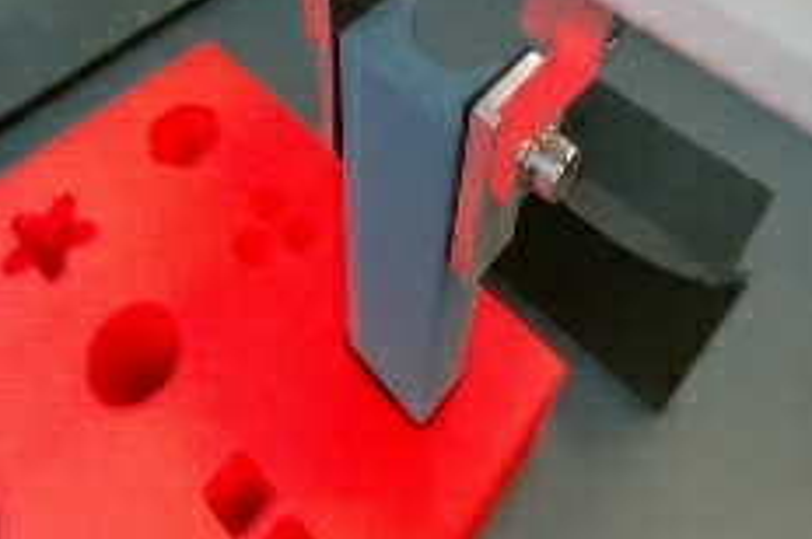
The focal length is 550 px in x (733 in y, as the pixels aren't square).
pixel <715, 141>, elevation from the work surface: 0.0 in.
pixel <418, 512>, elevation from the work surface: 1.9 in.
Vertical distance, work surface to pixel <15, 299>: 1.9 in.
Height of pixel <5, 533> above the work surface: 1.9 in.
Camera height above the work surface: 8.9 in.
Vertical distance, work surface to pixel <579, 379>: 0.0 in.
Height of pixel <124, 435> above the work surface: 1.9 in.
